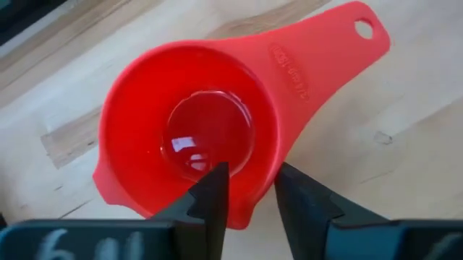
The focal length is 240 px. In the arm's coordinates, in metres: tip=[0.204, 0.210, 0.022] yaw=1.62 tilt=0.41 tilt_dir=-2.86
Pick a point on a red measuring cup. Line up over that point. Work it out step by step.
Red measuring cup: pixel (195, 137)
Spot straight below the gripper: (254, 172)
Error right in the image ≈ -0.034 m
Error up in the image ≈ 0.017 m
Image right, in the arm's axes = (cos(yaw), sin(yaw)) = (cos(1.62), sin(1.62)) = (-0.049, 0.999)
Image up, in the arm's axes = (-sin(yaw), cos(yaw)) = (-0.999, -0.049)
Move = error right × image right + error up × image up = -0.034 × (-0.049, 0.999) + 0.017 × (-0.999, -0.049) = (-0.015, -0.035) m
Target = tip + move = (0.204, 0.210) + (-0.015, -0.035) = (0.189, 0.175) m
Length of the move = √((-0.015)² + (-0.035)²) = 0.038 m
Lined up already (within 0.02 m)? 0.038 ≥ 0.02, so no
